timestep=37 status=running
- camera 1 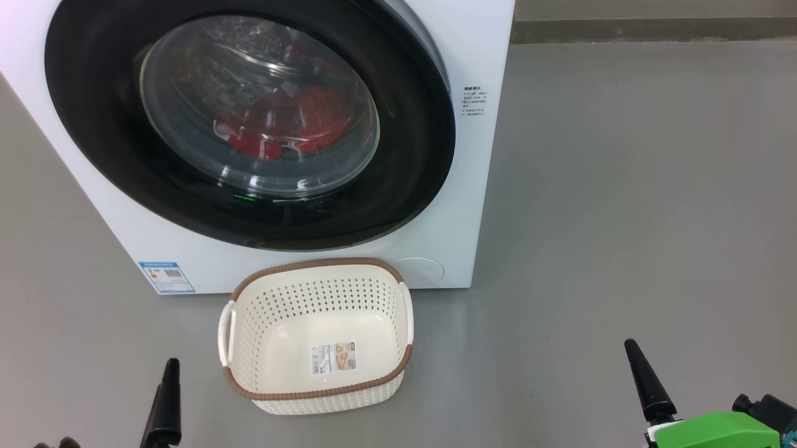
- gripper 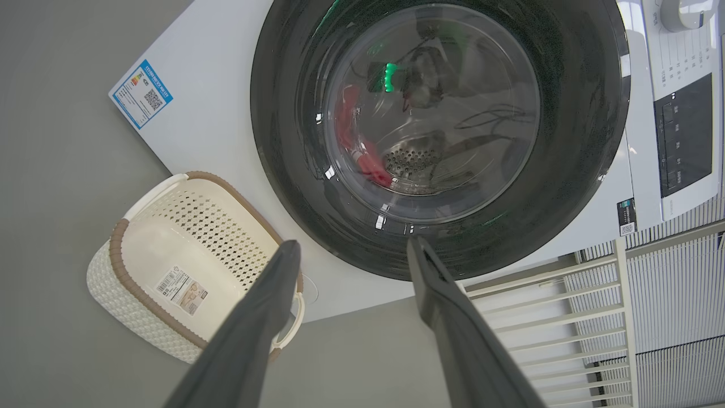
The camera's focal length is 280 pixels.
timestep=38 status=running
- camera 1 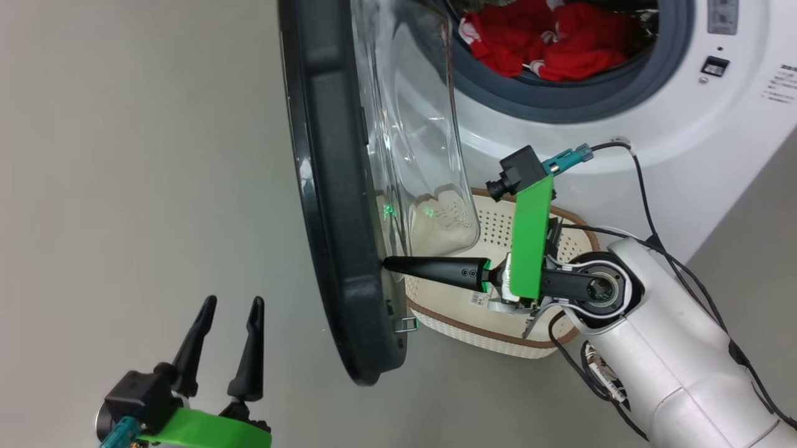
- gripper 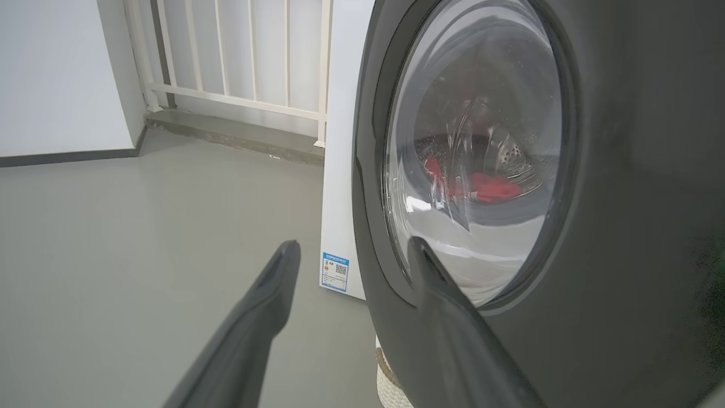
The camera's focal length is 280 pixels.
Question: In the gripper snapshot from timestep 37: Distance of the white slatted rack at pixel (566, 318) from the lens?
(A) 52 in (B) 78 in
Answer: A

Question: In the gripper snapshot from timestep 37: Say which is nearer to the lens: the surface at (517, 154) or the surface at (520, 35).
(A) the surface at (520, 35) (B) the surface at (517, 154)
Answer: A

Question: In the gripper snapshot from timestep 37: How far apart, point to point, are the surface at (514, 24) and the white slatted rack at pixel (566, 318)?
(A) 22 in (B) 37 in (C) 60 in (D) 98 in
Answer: C

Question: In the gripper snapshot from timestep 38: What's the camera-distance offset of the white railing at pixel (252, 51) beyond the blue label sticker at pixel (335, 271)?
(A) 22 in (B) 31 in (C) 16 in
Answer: A

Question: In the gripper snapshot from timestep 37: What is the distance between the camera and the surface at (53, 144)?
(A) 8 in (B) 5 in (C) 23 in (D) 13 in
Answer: D

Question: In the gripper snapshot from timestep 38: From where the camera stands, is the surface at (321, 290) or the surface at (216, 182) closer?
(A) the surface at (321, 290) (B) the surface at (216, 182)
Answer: A

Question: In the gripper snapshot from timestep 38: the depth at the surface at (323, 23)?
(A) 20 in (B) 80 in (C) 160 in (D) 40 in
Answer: D

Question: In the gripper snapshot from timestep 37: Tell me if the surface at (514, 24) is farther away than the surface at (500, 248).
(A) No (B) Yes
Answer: A

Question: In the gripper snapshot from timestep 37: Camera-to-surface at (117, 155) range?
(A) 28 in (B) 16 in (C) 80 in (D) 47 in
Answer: B

